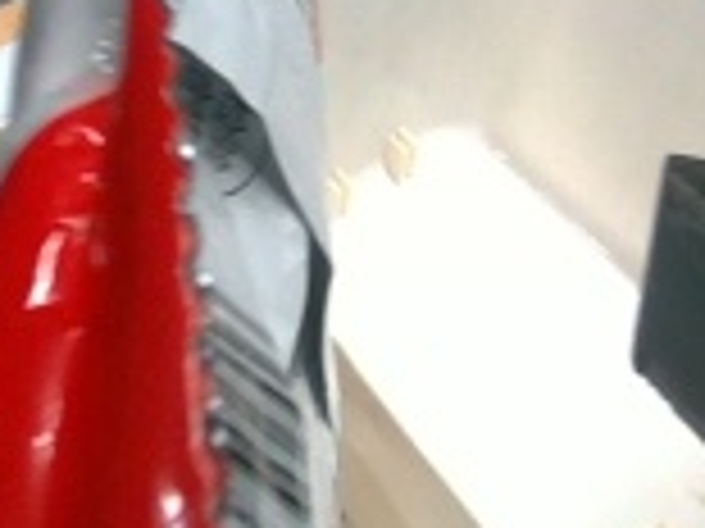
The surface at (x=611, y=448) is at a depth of 272 millimeters.
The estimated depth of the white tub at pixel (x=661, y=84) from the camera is 261 millimeters.
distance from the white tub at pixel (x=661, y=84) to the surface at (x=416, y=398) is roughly 101 millimeters
